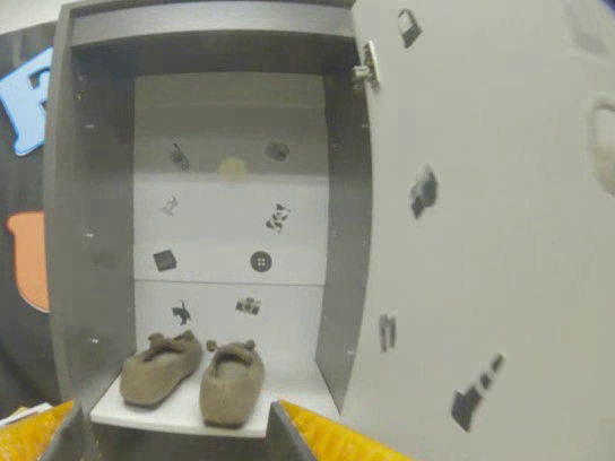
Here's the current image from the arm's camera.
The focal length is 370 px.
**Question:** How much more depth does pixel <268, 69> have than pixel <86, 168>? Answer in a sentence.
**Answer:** I'd say 16.4 cm.

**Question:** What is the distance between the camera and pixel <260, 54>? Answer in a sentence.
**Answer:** It's roughly 48.6 cm from the lens.

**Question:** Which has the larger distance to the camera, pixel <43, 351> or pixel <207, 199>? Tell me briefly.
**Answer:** Pixel <43, 351>, I'd say.

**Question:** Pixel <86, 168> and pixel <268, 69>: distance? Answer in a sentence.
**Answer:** I'd say 35.6 cm.

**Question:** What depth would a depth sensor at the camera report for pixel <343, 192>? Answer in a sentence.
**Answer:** I'd estimate 55.9 cm.

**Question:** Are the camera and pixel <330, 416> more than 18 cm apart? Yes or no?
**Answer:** Yes

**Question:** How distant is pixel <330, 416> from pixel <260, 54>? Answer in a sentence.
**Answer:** It's about 57.9 cm.

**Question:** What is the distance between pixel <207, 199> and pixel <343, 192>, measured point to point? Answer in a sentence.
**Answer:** It comes to 23.8 cm.

